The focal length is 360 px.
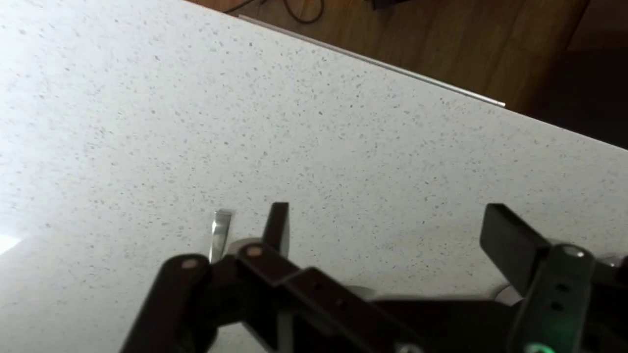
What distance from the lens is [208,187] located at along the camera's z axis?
0.381m

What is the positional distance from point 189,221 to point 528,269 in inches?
13.34

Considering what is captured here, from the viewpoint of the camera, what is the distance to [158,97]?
0.354m

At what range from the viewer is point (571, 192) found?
393mm

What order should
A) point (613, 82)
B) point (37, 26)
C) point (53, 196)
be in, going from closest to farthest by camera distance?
point (37, 26) → point (53, 196) → point (613, 82)

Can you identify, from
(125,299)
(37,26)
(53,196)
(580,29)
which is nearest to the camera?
(37,26)

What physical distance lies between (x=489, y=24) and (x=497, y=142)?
3.353 feet

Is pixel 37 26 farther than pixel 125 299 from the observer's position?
No

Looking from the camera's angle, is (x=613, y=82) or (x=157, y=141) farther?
(x=613, y=82)

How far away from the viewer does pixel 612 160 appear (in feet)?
1.261

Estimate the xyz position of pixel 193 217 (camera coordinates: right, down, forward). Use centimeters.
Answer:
(-13.3, 4.3, 39.0)

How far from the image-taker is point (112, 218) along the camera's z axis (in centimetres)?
38.8

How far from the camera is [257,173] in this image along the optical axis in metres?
0.378

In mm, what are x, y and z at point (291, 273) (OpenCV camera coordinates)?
(-7, 26, 99)

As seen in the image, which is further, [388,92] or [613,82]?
[613,82]

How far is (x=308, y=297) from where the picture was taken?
8.8cm

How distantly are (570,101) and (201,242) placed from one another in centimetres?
114.9

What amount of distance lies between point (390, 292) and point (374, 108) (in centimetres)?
21.4

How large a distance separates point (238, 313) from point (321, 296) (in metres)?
0.041

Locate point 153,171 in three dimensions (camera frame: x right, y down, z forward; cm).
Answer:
(-16.9, -0.6, 37.4)

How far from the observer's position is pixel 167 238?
39.5 centimetres

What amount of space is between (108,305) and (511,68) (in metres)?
1.336

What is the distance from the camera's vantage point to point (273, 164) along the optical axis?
0.376 metres
